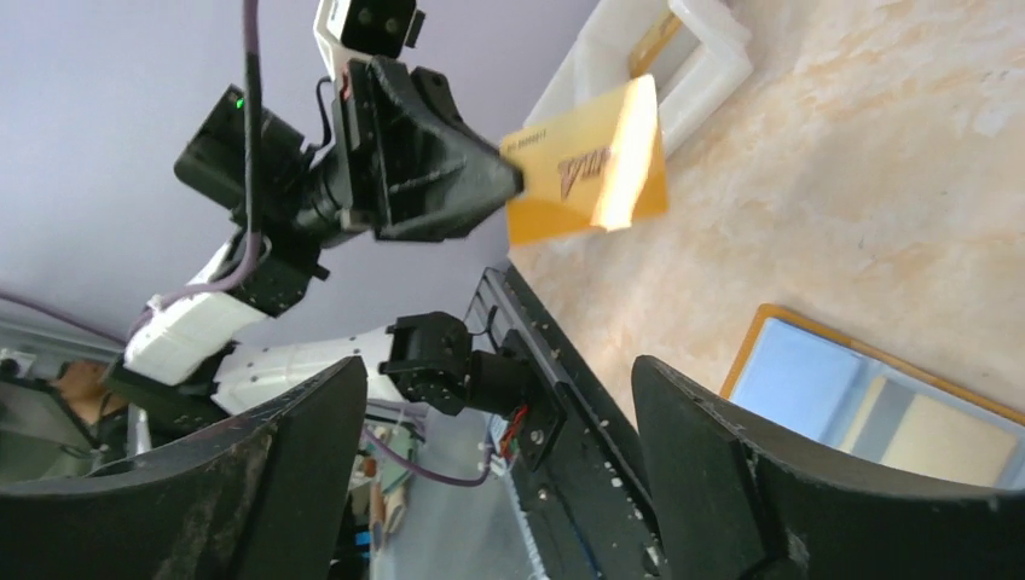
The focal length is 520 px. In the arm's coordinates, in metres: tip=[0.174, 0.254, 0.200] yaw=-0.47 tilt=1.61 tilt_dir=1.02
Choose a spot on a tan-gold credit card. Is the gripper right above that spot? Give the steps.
Tan-gold credit card: pixel (589, 157)
Going straight down, the gripper lands at: (914, 495)
Error right in the picture ≈ 0.023 m, ignoring height (the point only appears left of the landing spot because of the viewpoint)
Error up in the picture ≈ 0.100 m
Picture right, in the arm's axes = (cos(yaw), sin(yaw)) = (cos(-0.47), sin(-0.47)) = (0.892, -0.453)
Picture up, in the arm's axes = (-sin(yaw), cos(yaw)) = (0.453, 0.892)
Move = error right × picture right + error up × picture up = 0.023 × (0.892, -0.453) + 0.100 × (0.453, 0.892) = (0.066, 0.079) m
Target = tip + move = (0.174, 0.254) + (0.066, 0.079) = (0.240, 0.333) m
Distance to move = √(0.066² + 0.079²) = 0.103 m
Lined up (within 0.02 m)? 0.103 ≥ 0.02, so no
